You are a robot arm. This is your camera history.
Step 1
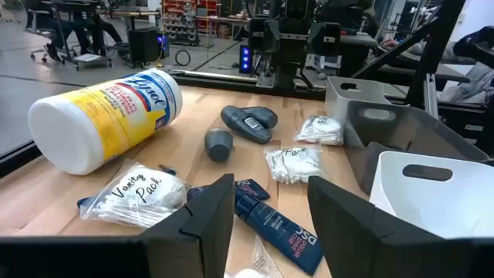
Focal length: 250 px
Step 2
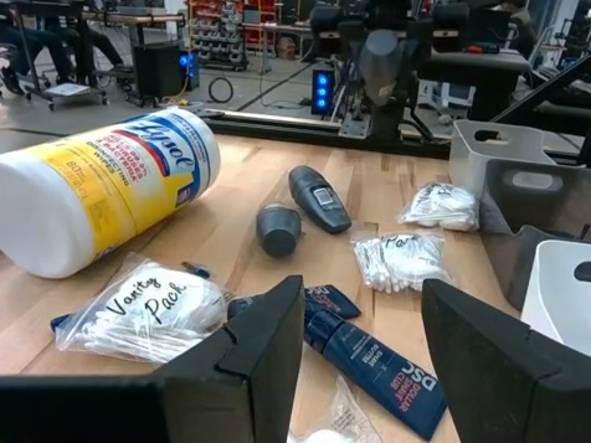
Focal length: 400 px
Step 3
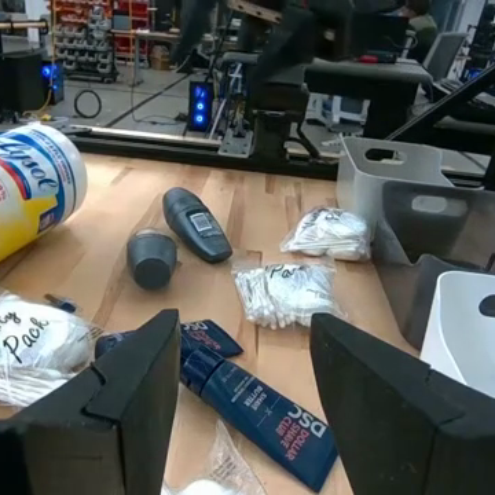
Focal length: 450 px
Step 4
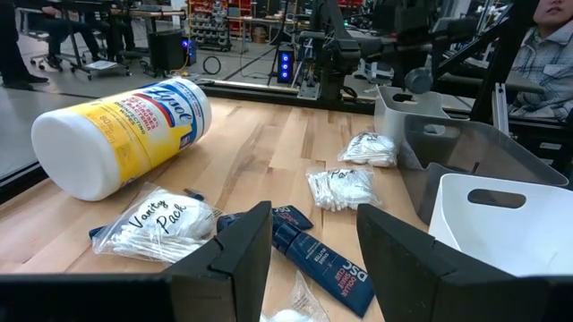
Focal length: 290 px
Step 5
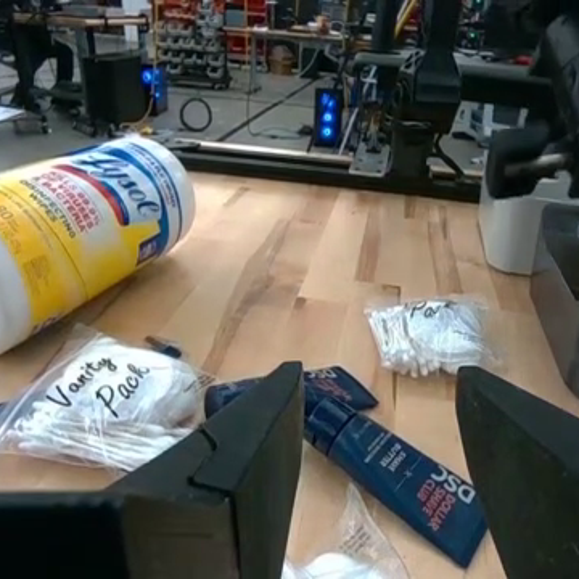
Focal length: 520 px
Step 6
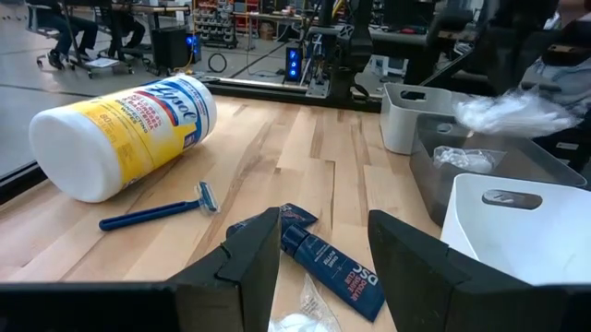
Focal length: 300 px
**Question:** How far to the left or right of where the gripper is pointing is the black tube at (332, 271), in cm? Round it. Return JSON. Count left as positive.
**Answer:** {"left_cm": -2}

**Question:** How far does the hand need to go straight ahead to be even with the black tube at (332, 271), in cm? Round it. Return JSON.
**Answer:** {"estimate_cm": 12}

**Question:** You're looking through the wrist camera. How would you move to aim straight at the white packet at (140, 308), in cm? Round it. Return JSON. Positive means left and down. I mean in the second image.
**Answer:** {"left_cm": 14, "down_cm": 9}

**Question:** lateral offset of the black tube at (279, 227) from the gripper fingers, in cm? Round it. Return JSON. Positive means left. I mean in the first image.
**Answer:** {"left_cm": -2}

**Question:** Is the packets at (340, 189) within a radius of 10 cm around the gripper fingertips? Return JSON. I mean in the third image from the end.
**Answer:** {"estimate": false}

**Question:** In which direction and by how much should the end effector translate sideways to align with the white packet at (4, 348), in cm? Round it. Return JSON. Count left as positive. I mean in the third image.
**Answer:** {"left_cm": 13}

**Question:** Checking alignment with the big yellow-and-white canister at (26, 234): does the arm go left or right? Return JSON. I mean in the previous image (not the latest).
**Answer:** {"estimate": "left"}

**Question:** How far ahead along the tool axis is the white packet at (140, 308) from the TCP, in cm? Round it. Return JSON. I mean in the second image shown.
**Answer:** {"estimate_cm": 14}

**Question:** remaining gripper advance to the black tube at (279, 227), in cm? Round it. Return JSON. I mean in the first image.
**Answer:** {"estimate_cm": 12}

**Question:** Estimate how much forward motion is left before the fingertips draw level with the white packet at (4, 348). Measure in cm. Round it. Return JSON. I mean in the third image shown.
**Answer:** {"estimate_cm": 14}

